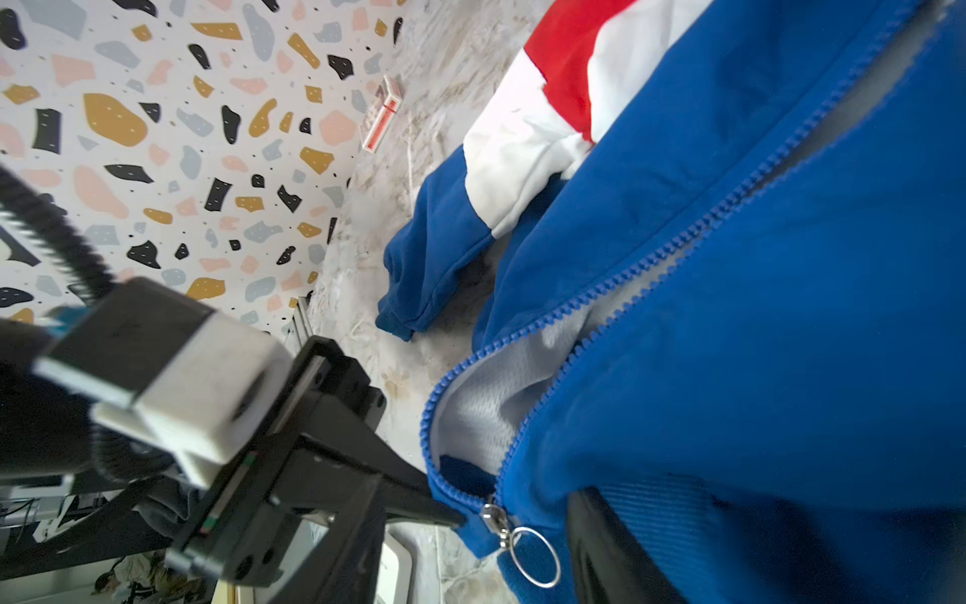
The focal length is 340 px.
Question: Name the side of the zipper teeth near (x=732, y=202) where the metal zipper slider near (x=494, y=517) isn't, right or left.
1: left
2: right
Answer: 2

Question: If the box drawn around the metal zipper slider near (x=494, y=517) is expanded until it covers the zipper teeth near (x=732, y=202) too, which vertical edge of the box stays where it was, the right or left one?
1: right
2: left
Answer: 2

